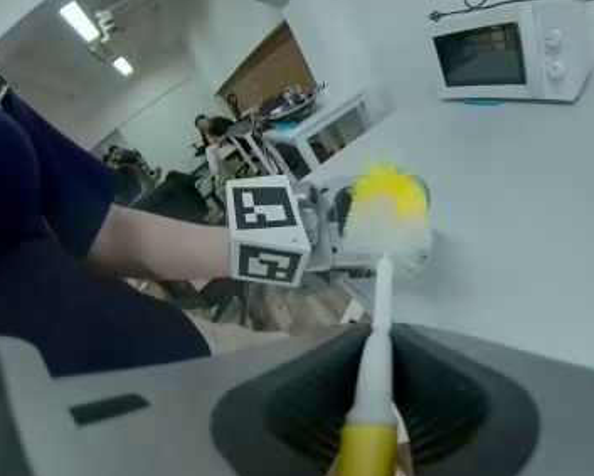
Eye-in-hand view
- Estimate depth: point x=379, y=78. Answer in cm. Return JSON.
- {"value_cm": 135.9}
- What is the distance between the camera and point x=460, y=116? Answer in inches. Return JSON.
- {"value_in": 21.2}
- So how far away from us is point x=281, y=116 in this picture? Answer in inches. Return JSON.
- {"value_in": 53.1}
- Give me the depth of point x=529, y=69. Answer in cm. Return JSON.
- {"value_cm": 33.8}
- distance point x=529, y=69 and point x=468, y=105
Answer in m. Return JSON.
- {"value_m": 0.220}
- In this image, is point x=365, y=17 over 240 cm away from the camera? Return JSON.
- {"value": false}
